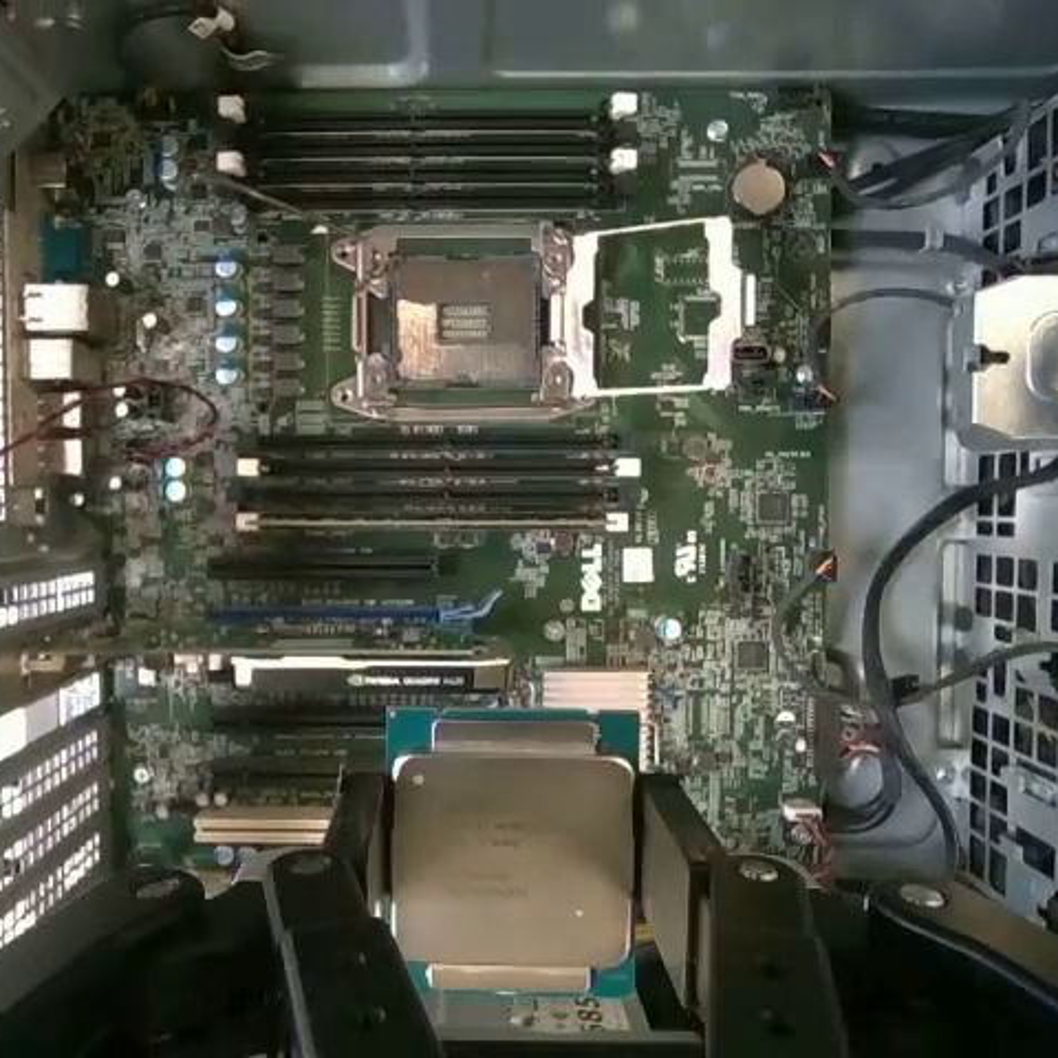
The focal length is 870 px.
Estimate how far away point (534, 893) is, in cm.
15.4
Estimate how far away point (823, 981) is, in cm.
8.5
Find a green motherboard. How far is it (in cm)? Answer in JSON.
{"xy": [494, 336], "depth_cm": 34.0}
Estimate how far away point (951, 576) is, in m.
0.361
